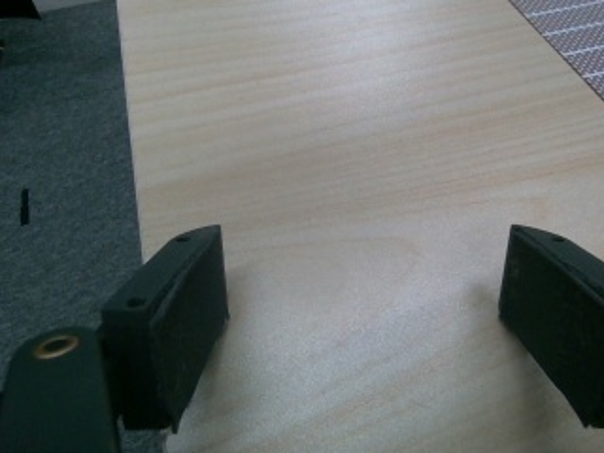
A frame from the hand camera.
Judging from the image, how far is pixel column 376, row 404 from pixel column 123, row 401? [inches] Approximately 2.1 in.
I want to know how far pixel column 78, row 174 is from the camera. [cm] Roughly 99.4 cm.
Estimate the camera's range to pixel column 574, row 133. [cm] The depth is 13.0 cm.
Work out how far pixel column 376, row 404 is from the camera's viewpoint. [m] Maybe 0.093 m.
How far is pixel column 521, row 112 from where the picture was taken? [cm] The depth is 13.6 cm.
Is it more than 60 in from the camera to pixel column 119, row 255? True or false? false
